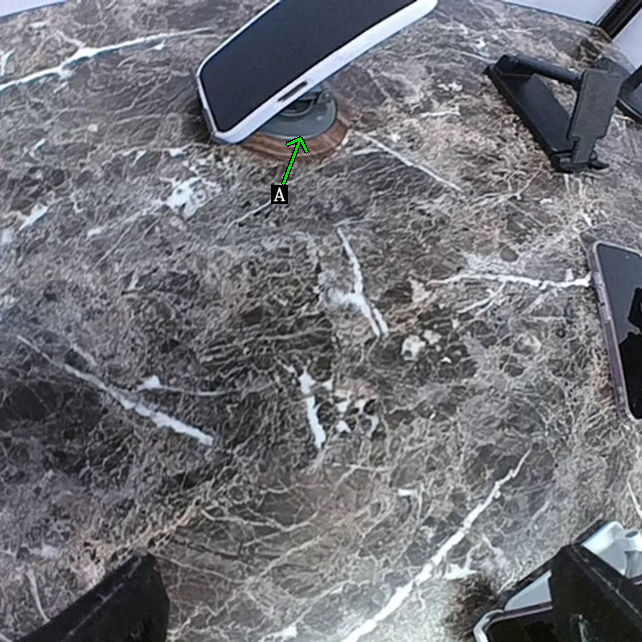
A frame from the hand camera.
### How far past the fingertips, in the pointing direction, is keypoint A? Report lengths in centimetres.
It's 25.0 centimeters.

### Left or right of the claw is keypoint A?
The answer is left.

